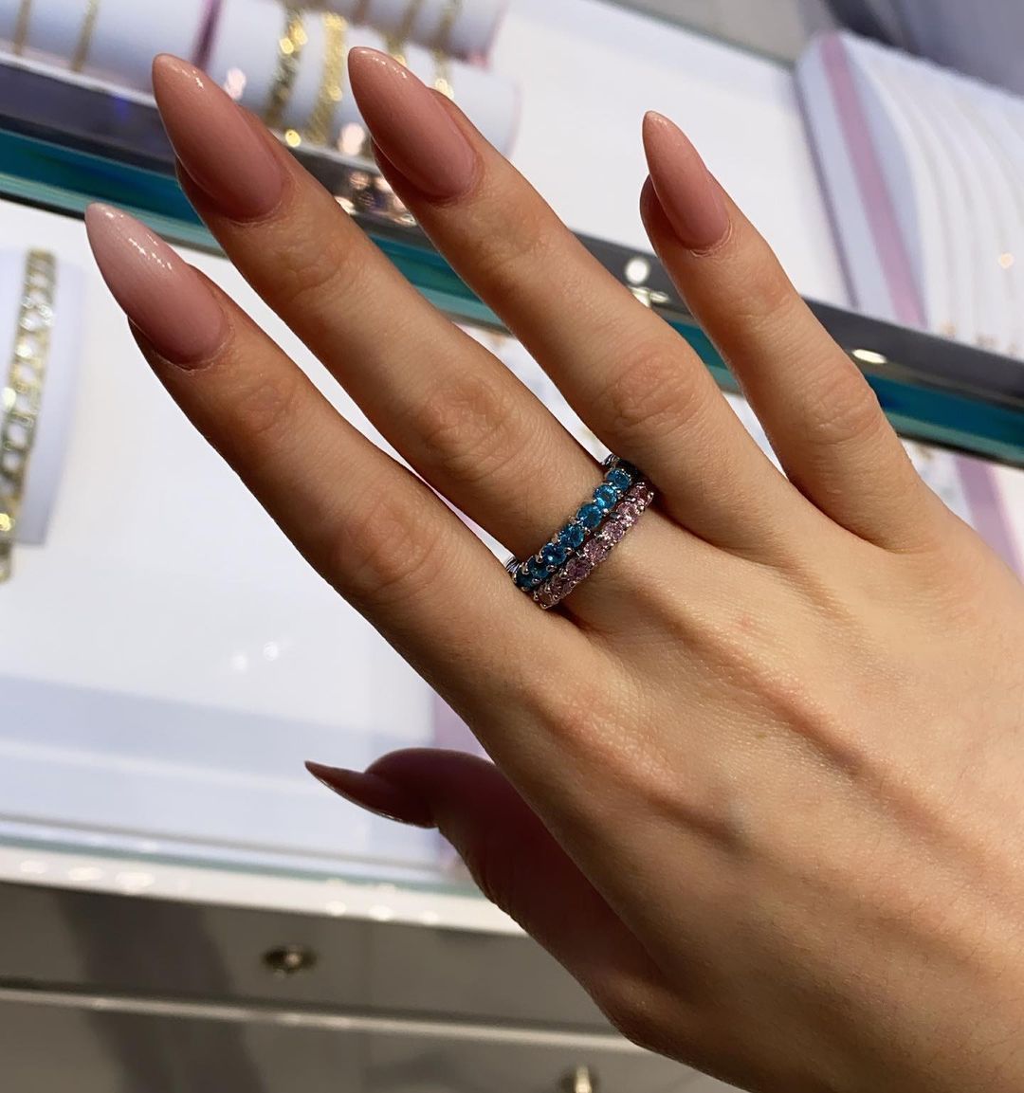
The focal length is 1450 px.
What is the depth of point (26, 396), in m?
0.232
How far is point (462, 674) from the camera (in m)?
0.184
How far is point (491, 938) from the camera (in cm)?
23.9
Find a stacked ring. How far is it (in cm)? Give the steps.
Location: (584, 536)
Endpoints: (528, 594), (641, 474)
Apparent size = √((641 − 528)² + (594 − 474)²) = 165 px
True size ≈ 2.1 cm
Distance from the camera = focal length × true size / apparent size = 1450 × 2.1 / 165 = 18.5 cm
